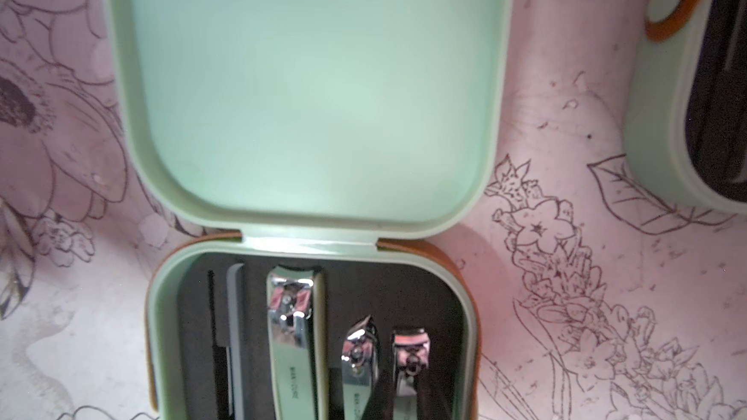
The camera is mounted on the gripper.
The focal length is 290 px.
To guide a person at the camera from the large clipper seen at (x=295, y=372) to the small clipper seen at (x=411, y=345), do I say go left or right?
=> Right.
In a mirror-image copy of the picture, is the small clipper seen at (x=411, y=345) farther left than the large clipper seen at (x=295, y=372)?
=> Yes.
